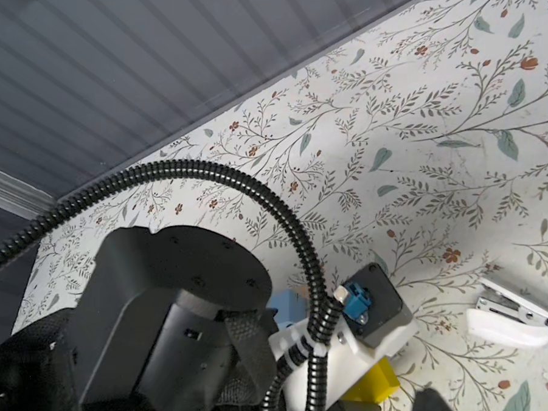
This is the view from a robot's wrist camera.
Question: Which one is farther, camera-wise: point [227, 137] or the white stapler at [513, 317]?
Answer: Point [227, 137].

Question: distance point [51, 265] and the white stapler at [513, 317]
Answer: 77.7 centimetres.

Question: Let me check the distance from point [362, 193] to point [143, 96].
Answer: 44.6 centimetres.

